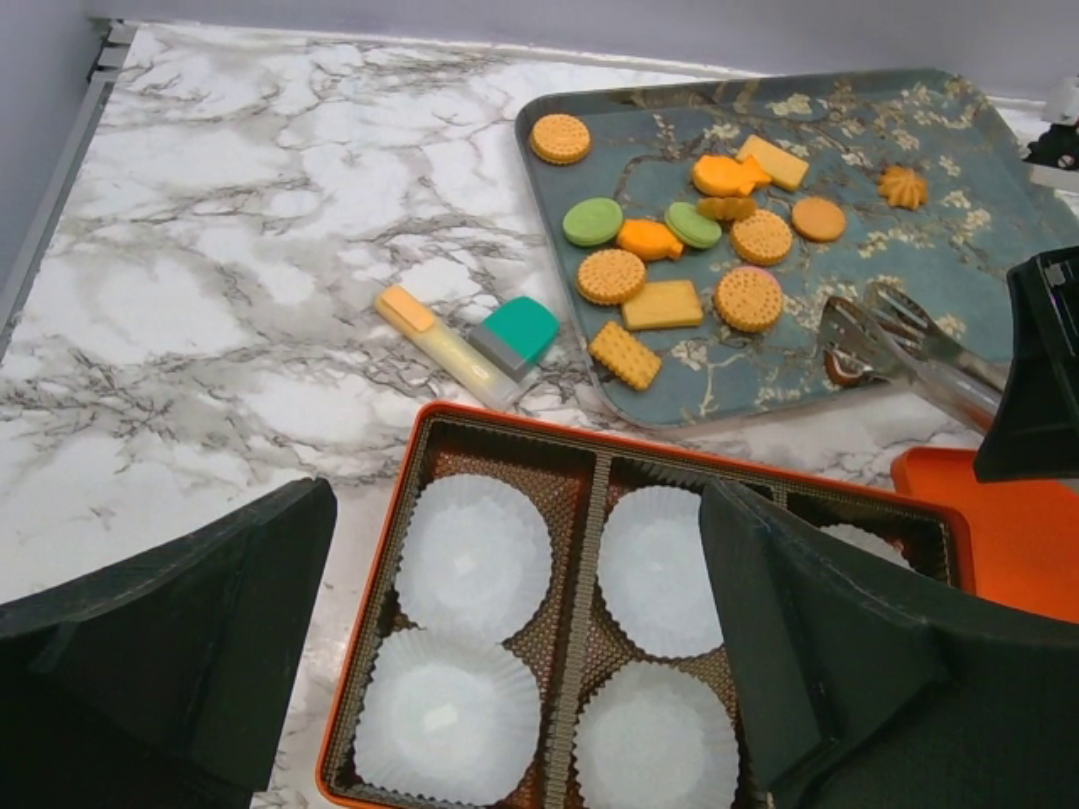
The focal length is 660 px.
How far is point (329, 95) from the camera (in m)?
0.541
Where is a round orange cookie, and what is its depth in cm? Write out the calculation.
Position in the image: (762, 236)
Edge pixels: (742, 219), (781, 258)
Size in pixels = √((781 - 742)² + (258 - 219)²) = 55 px
Physical size ≈ 4.3 cm
Depth = focal length × physical size / size in pixels = 660 × 4.3 / 55 = 51.6 cm
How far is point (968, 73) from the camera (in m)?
0.627
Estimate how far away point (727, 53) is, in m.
0.605
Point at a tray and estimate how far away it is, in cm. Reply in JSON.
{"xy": [855, 125], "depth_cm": 58.9}
